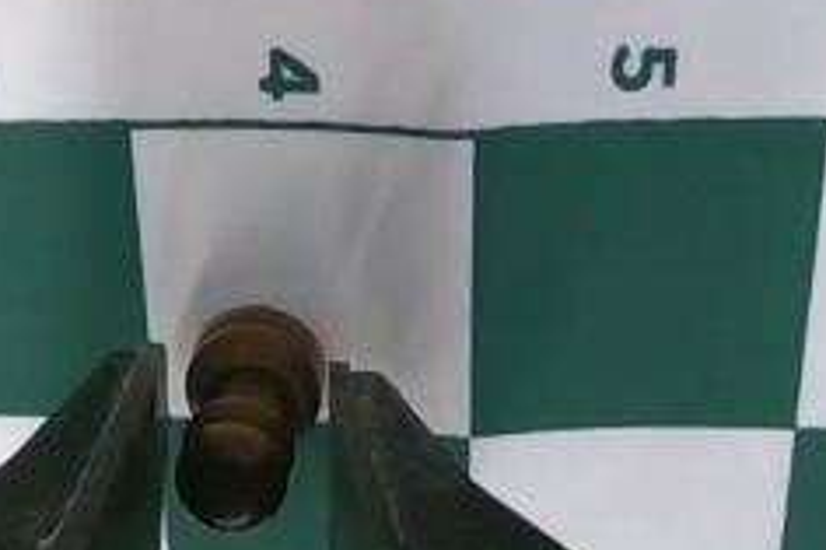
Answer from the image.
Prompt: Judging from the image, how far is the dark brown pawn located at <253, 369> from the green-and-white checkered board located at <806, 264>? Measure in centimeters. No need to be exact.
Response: 6 centimeters.

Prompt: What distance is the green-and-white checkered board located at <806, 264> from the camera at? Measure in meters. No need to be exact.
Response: 0.15 meters.

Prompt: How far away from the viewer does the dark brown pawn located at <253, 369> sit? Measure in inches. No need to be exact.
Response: 6 inches.

